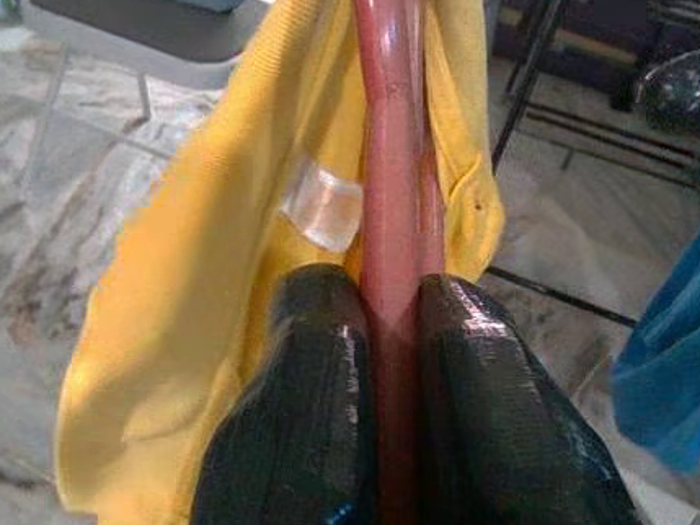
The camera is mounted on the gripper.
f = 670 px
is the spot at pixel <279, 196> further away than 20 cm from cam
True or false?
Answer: false
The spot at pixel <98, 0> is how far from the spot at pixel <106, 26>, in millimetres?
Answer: 95 mm
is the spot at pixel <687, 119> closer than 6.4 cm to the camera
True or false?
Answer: false
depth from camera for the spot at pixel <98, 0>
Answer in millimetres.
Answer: 1042 mm
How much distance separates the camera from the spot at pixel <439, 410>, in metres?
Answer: 0.067 m
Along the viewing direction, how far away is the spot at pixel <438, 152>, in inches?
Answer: 5.0 in
